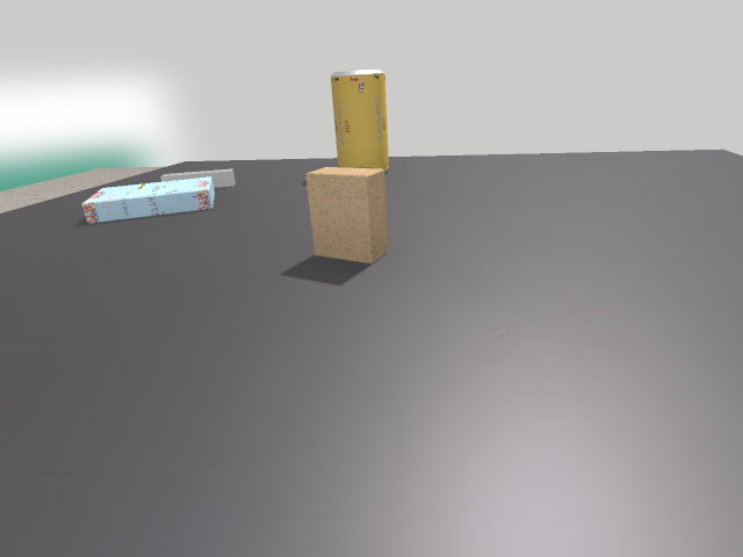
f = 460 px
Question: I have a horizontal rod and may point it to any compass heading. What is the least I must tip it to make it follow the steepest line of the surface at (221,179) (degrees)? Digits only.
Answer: 90

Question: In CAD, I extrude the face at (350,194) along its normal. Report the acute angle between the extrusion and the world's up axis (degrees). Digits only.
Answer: 90

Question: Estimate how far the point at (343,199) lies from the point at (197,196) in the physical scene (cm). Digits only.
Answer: 23.1

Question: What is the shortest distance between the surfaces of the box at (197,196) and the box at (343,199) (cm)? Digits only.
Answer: 19.1

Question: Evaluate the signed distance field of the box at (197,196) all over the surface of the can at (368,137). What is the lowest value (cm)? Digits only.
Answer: 15.7

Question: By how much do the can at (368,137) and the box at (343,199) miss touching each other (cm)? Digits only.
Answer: 25.7

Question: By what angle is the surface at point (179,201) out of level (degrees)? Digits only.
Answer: 90

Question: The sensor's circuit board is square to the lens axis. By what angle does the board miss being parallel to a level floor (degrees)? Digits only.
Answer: 67

